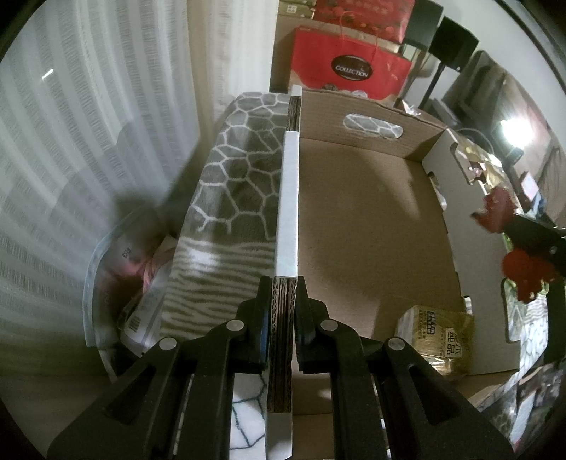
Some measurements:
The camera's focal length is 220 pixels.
Query: How far away from the viewer does the gold packet sit? I need it in meters. Reply in plain English.
Result: From where the picture was taken, the gold packet is about 0.127 m away.
Query: How far back from the lens is the surface at [368, 180]? I need it in meters. Reply in plain English.
Result: The depth of the surface at [368, 180] is 0.249 m.
Query: What depth would a depth sensor at the camera report for the surface at [132, 146]? I need it in meters. Reply in plain English.
Result: The estimated depth of the surface at [132, 146] from the camera is 0.257 m.
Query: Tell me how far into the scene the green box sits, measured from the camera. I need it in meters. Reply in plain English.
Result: This image doesn't seem to have a green box in it.
